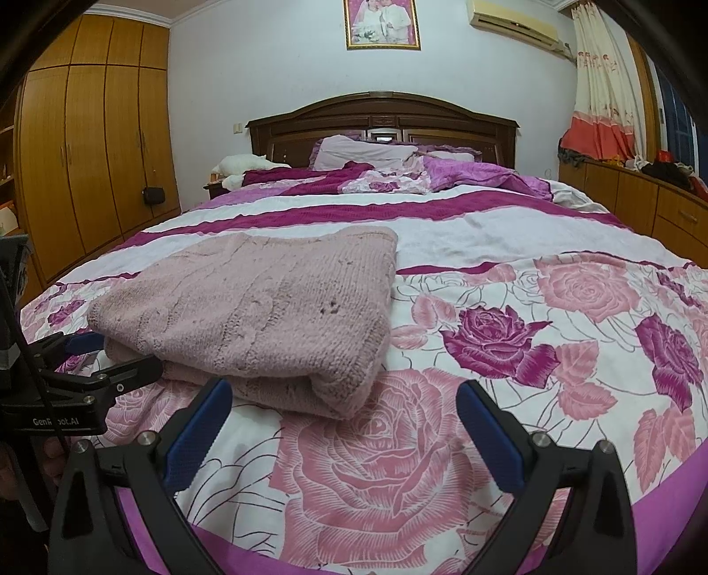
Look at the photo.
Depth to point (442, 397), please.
Around 0.141 metres

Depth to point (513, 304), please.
Around 0.204 metres

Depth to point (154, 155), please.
Around 1.740 metres

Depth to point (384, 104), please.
Around 1.562 metres

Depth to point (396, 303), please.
Around 0.228 metres

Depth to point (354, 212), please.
Around 0.540 metres

